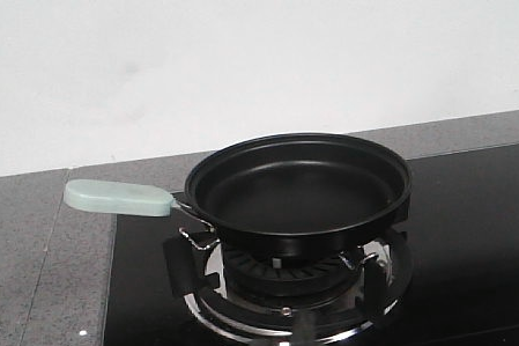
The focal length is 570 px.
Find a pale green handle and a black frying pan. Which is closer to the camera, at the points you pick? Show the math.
Pale green handle: at (117, 198), depth ≈ 33.8 cm
Black frying pan: at (298, 197), depth ≈ 44.7 cm
Compare the depths: 33.8 < 44.7
Answer: pale green handle
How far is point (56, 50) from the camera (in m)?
0.583
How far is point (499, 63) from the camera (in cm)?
69.3
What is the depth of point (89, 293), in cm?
45.9
